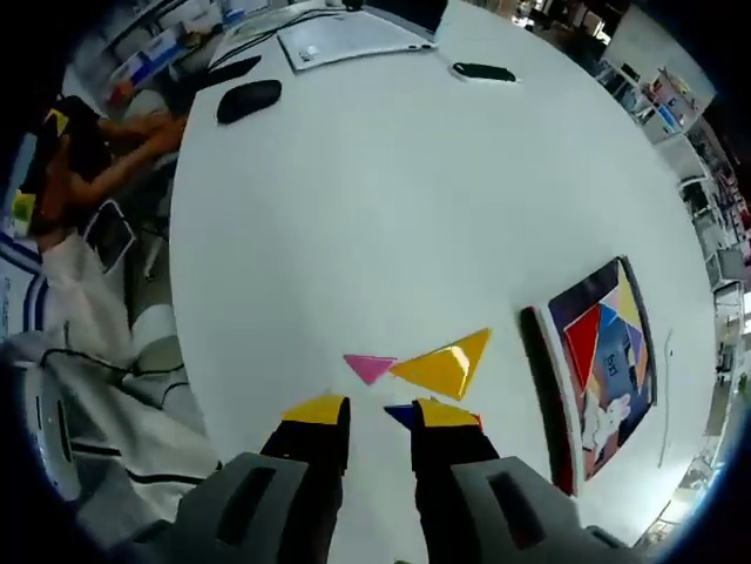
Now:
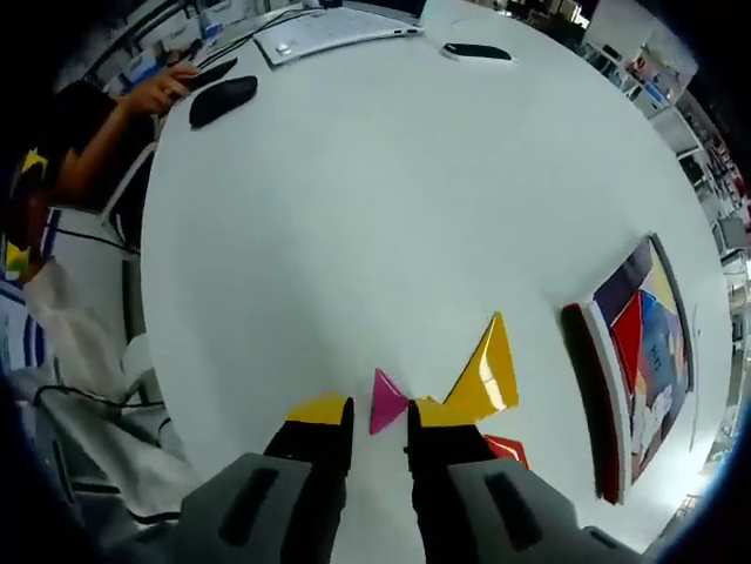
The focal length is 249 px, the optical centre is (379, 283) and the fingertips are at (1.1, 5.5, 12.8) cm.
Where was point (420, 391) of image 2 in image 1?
[391, 382]
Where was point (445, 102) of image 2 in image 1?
[447, 122]
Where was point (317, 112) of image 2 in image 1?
[334, 123]
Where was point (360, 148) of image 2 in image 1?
[369, 161]
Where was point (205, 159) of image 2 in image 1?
[232, 155]
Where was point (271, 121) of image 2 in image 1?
[290, 126]
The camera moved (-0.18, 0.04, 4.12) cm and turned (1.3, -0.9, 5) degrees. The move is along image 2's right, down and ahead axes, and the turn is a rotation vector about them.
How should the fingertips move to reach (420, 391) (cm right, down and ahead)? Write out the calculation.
In image 1: (391, 382)
Lens distortion: too large to triangulate
Estimated depth ≈ 12.4 cm
Right of the camera ≈ 2.2 cm
Down from the camera ≈ 5.8 cm
From the fingertips = (right, down, depth) − fingertips = (2.2, 5.8, 12.4) − (1.1, 5.5, 12.8) = (1.1, 0.3, -0.4) cm
Would closing now pinch that exact spot? yes
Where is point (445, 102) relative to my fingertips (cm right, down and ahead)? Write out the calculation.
In image 1: (447, 122)
Lens distortion: too large to triangulate
Estimated depth ≈ 18.2 cm
Right of the camera ≈ 6.2 cm
Down from the camera ≈ -17.0 cm
From the fingertips = (right, down, depth) − fingertips = (6.2, -17.0, 18.2) − (1.1, 5.5, 12.8) = (5.1, -22.5, 5.4) cm
Would closing now pinch that exact spot? no
